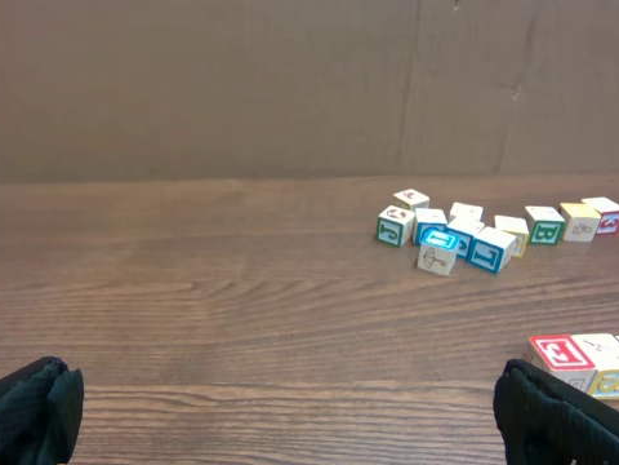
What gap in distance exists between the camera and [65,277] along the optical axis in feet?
1.290

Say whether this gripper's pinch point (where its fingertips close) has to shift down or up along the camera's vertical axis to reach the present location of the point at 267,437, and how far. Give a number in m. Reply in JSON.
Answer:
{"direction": "down", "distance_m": 0.092}

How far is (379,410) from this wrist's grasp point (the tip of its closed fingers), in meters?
0.207

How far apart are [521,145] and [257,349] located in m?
0.498

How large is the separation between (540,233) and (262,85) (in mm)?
377

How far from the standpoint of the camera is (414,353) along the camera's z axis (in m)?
0.322

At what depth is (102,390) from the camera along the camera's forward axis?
0.279 m

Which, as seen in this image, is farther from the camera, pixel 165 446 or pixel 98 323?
pixel 98 323

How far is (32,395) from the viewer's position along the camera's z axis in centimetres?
7.8

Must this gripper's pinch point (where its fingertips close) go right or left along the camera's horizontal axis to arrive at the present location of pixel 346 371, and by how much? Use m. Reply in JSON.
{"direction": "right", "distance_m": 0.035}

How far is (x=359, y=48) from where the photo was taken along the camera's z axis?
0.540 metres

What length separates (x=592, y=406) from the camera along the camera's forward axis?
2.98 inches

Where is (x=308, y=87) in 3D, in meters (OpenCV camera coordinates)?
(-0.002, -0.194, 0.562)

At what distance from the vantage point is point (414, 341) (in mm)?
331

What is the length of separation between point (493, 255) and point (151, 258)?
336 mm

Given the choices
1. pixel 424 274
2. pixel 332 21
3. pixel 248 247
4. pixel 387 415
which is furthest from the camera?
pixel 332 21

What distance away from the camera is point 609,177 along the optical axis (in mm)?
623

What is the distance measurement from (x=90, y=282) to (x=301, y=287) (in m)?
0.202

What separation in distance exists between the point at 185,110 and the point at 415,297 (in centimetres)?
40.1

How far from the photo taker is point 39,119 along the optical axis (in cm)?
57.4

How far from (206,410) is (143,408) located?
0.139 ft

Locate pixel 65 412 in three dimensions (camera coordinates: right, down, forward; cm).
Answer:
(-5.5, 4.1, 8.9)

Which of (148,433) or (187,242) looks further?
(187,242)

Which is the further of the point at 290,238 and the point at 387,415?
the point at 290,238

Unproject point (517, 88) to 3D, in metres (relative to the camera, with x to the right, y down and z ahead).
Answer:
(0.274, -0.190, 0.576)

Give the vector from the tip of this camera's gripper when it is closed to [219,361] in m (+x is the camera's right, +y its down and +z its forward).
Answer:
(-0.058, 0.062, 0.213)

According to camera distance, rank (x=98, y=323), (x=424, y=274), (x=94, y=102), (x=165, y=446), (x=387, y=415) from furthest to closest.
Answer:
1. (x=94, y=102)
2. (x=424, y=274)
3. (x=98, y=323)
4. (x=387, y=415)
5. (x=165, y=446)
